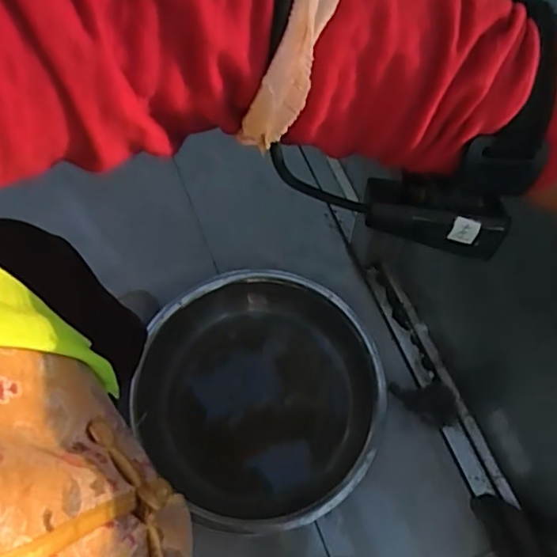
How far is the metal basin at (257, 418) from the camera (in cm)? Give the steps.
Edges: (257, 269), (257, 533)
True span: about 36.4 cm
Apparent span = 533 - 269 = 264 px
Focal length: about 570 px
Distance = focal length * true span / apparent span = 570 * 36.4 / 264 = 78.6 cm
